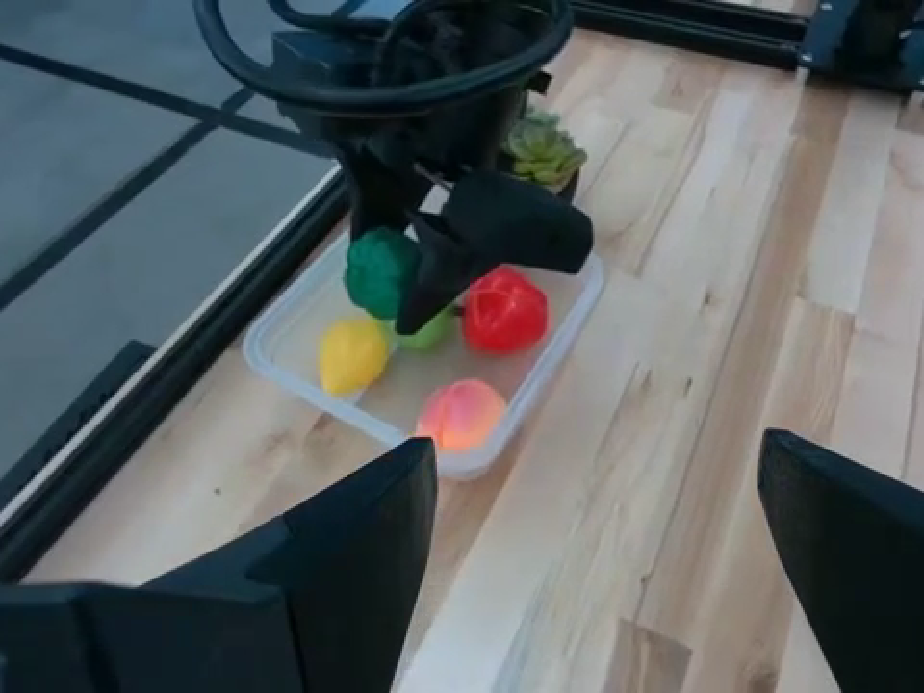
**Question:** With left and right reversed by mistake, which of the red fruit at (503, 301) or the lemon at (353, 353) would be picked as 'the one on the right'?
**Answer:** the lemon

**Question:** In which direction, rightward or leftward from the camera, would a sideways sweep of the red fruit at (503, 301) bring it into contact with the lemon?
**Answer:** leftward

